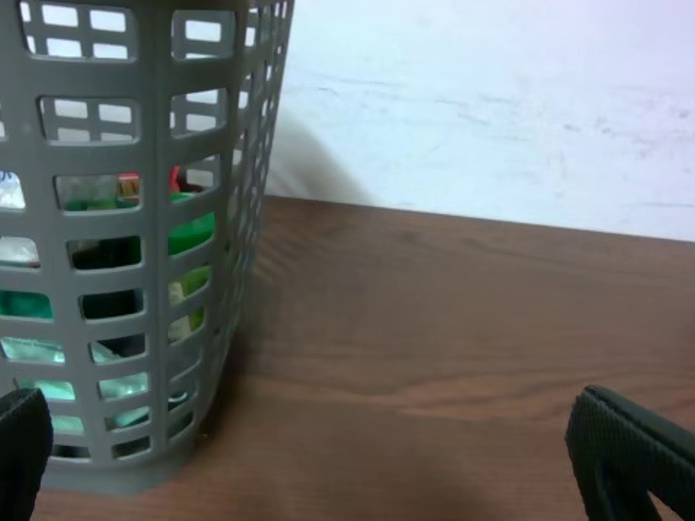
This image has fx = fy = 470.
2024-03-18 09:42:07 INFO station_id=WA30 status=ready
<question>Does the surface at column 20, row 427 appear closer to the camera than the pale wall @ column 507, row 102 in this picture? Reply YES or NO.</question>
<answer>YES</answer>
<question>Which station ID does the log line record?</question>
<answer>The station ID recorded is WA30.</answer>
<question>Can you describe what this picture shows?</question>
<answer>A grey plastic basket with rectangular holes and colourful items inside stands on a brown wood-grain surface by a whitish wall, with dark gripper fingers at the lower edges.</answer>
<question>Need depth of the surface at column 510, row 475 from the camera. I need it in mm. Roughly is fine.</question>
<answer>296</answer>
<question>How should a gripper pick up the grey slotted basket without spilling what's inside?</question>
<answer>Grip it firmly by the rim and keep it upright while lifting.</answer>
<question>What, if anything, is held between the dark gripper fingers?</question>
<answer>Nothing</answer>
